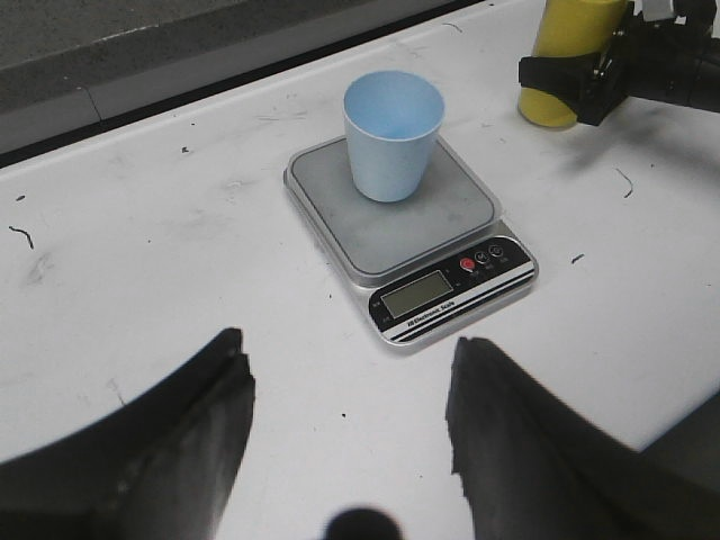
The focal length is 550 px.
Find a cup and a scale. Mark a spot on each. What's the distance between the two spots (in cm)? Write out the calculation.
Cup: at (394, 107), depth ≈ 43.5 cm
Scale: at (431, 261), depth ≈ 43.8 cm
Offset in the image plane ≈ 12.5 cm
Depth offset = 43.8 − 43.5 = 0.3 cm
Total distance = √(offset in the image plane² + depth offset²) = √(12.5² + 0.3²) = 12.5 cm
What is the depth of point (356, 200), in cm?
45.3
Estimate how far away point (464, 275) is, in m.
0.43
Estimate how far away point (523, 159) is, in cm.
54.0
